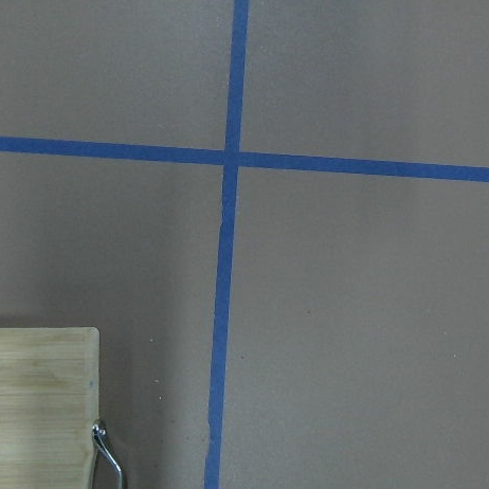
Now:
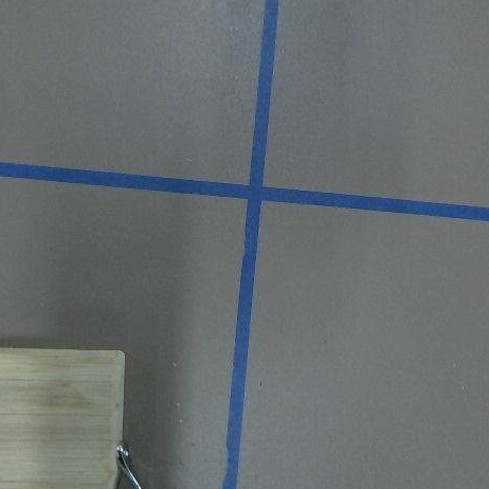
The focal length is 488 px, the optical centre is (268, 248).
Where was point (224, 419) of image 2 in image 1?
[205, 395]
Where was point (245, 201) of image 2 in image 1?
[220, 168]
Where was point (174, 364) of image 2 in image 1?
[151, 340]
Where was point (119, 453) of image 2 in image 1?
[94, 432]
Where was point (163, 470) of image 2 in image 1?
[143, 449]
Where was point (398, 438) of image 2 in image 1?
[386, 410]
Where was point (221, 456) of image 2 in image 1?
[203, 433]
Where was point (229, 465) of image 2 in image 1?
[211, 442]
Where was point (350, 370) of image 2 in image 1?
[335, 342]
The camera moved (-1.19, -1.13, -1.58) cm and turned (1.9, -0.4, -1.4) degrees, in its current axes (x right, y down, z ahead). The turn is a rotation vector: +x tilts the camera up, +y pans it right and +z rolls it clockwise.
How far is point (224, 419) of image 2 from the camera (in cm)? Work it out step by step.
Same point in image 1: (205, 395)
Lens distortion: small
Corrected for the turn = (205, 395) rotated by (-1.9, 0.4, 1.4) degrees = (204, 411)
Disparity in x = 204 - 224 = -20 px
Pixels from centre = 204 - 268 = -64 px
Depth = (focal length * move right - pixels from centre * move ahead) / disparity = (488 * (-1.19) - (-64) * (-1.58)) / (-20) = (-580.72 - 101.12) / (-20) = -681.84 / (-20) = 34.1 cm
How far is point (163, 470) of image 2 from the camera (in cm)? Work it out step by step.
Same point in image 1: (143, 449)
Lens distortion: small
Corrected for the turn = (143, 449) rotated by (-1.9, 0.4, 1.4) degrees = (140, 465)
Disparity in x = 140 - 163 = -23 px
Pixels from centre = 140 - 268 = -128 px
Depth = (focal length * move right - pixels from centre * move ahead) / disparity = (488 * (-1.19) - (-128) * (-1.58)) / (-23) = (-580.72 - 202.24) / (-23) = -782.96 / (-23) = 34.0 cm
